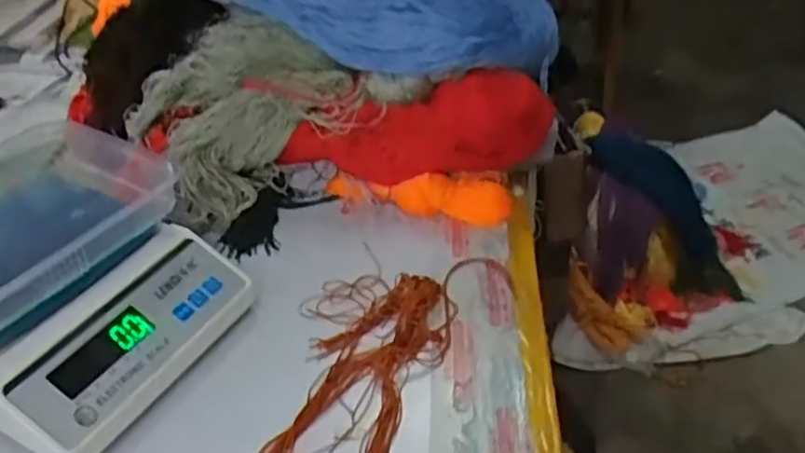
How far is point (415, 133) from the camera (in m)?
0.646
